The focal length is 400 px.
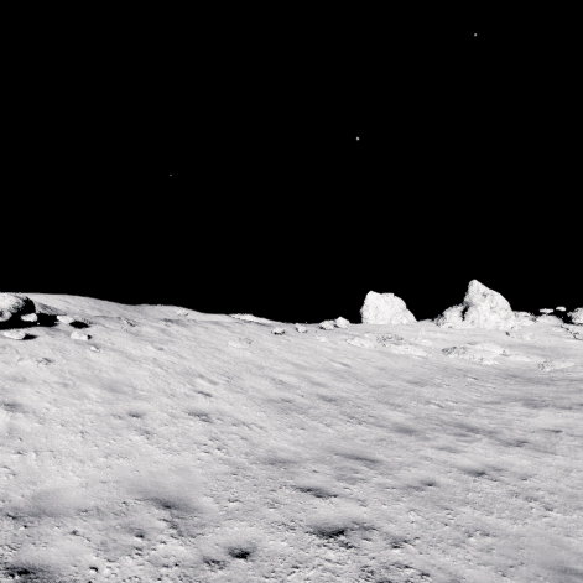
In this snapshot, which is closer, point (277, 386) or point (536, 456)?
point (536, 456)

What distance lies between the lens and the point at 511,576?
5095mm

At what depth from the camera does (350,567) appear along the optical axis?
15.8ft

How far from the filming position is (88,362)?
987cm

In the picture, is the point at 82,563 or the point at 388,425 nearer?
the point at 82,563

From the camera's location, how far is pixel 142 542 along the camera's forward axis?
463 centimetres

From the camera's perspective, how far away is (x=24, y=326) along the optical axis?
1170cm

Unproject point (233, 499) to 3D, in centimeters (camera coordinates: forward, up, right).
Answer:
(587, -322, -91)

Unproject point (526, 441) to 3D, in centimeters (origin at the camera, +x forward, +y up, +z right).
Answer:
(1015, -375, 573)

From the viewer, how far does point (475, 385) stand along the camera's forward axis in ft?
47.7

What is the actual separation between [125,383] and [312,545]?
239 inches

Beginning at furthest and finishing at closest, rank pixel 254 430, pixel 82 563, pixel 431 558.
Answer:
pixel 254 430 > pixel 431 558 > pixel 82 563

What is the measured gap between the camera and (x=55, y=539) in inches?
173

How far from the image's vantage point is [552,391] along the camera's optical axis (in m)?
14.2

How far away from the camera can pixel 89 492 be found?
5479 mm

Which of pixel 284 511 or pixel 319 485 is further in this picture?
pixel 319 485

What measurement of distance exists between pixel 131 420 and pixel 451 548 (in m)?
5.94

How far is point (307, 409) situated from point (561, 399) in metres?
8.75

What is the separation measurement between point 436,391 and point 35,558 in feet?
39.8

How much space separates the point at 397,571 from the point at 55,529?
4298 mm

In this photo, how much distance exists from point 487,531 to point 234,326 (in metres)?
13.2

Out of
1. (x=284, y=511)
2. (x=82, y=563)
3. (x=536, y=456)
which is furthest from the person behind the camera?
(x=536, y=456)

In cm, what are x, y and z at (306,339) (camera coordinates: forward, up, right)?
(1737, -221, 57)
